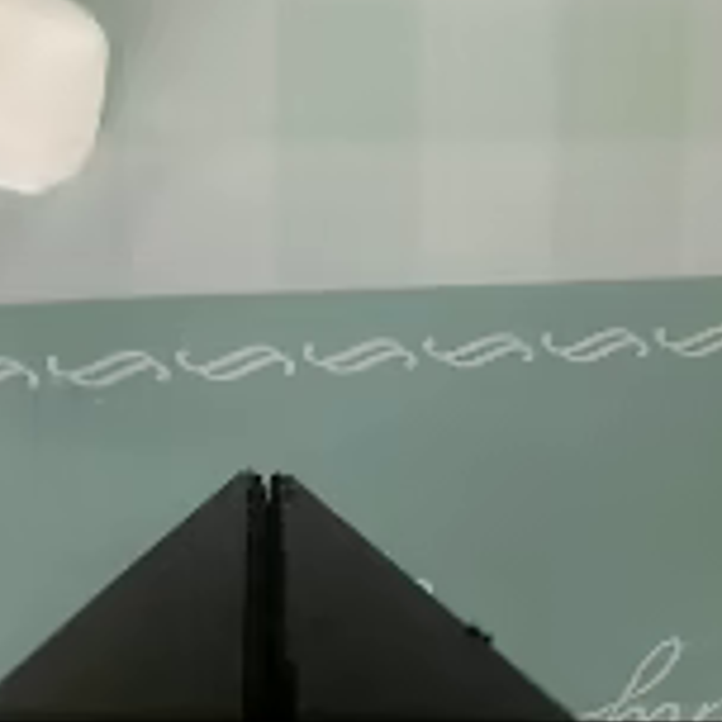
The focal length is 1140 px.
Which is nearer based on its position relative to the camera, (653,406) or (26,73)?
(26,73)

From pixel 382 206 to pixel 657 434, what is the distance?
0.356 feet

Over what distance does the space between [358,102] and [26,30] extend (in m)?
0.087

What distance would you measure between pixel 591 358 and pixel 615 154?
2.29 inches

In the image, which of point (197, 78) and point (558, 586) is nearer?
point (197, 78)

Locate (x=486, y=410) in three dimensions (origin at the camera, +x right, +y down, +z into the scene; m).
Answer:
(0.036, 0.014, 0.329)

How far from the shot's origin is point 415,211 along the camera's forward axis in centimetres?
31.2

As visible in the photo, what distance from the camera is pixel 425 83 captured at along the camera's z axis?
1.002ft

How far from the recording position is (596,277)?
32.9 cm

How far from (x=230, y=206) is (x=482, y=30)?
0.269ft

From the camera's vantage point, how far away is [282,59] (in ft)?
0.969

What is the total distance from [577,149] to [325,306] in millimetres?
82

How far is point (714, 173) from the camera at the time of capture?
330mm

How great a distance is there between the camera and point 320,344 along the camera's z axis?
0.314m

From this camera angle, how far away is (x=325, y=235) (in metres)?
0.308

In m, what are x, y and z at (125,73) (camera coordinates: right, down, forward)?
(-0.060, -0.073, 0.287)

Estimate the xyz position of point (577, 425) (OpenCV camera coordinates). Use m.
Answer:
(0.062, 0.019, 0.336)

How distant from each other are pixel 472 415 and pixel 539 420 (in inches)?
0.79

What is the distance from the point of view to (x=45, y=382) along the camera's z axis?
29.9cm

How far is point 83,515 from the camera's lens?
308 mm
